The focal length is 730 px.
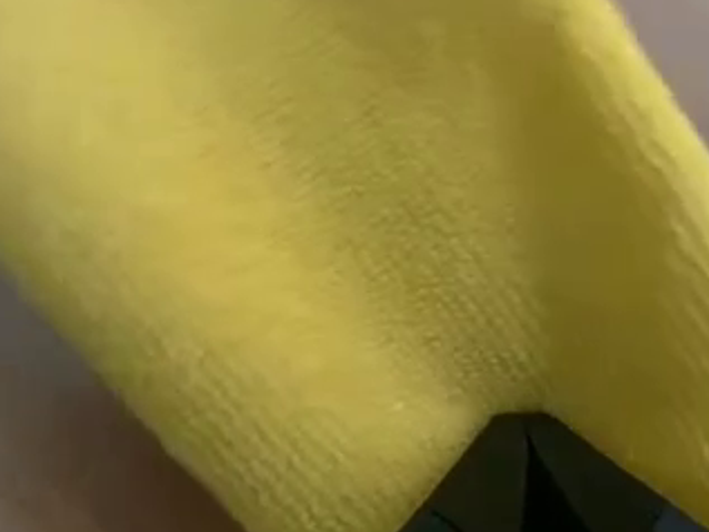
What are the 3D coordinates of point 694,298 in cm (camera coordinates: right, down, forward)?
(4.7, 0.4, 9.5)

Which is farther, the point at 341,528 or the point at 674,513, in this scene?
the point at 341,528

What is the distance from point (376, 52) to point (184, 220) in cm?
3.7

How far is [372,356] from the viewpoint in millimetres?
107

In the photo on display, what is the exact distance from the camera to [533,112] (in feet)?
0.345

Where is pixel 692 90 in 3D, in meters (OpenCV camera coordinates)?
(0.055, -0.029, 0.115)

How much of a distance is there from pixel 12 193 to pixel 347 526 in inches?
2.55

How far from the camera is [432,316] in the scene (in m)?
0.108

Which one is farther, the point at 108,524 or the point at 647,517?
the point at 108,524

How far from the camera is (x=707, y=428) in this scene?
94mm

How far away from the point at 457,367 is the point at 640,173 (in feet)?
0.126

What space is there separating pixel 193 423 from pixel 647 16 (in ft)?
0.311

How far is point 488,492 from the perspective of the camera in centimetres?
7.5

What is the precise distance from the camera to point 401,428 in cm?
10.4

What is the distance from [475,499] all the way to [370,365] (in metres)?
0.036

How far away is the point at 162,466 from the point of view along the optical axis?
4.30 inches

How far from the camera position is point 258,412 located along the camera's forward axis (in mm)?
103

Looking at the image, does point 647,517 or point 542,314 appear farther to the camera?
point 542,314

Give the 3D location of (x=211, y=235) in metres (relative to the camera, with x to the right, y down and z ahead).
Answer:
(-0.020, -0.004, 0.108)

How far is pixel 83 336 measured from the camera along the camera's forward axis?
106mm

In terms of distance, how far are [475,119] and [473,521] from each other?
0.203 ft
